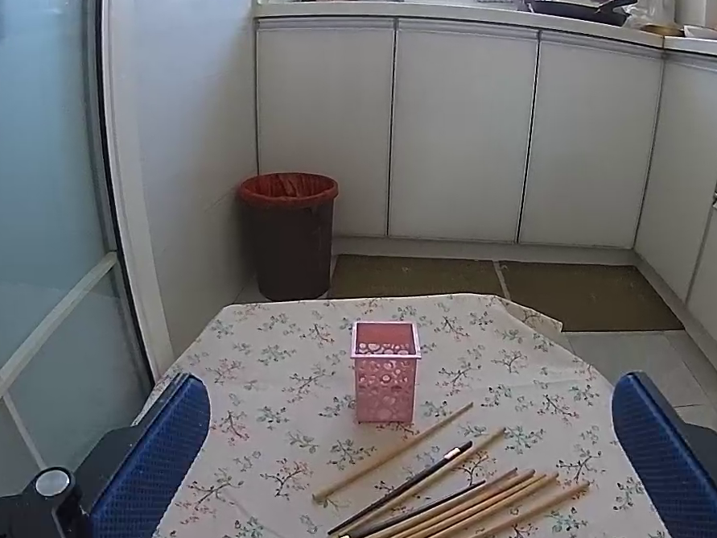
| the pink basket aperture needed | 6.7 cm |
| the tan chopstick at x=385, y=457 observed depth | 50.8 cm |
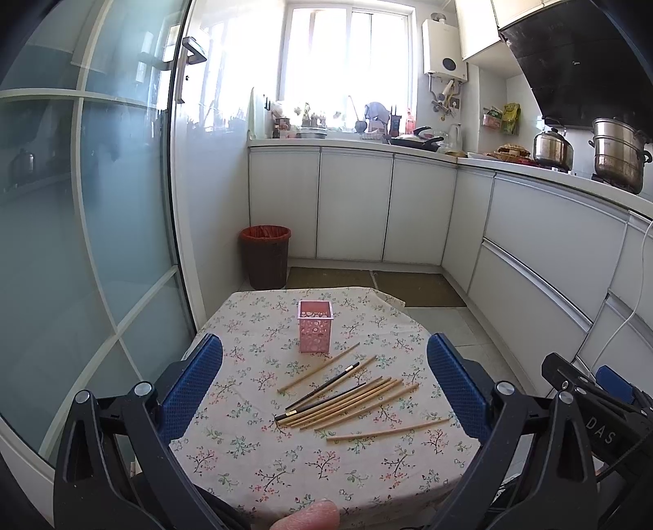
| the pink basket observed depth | 54.5 cm |
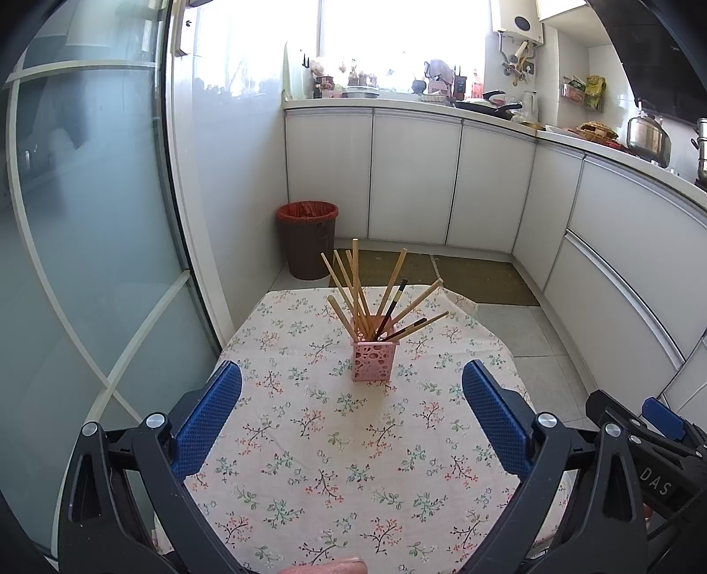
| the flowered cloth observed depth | 33.3 cm |
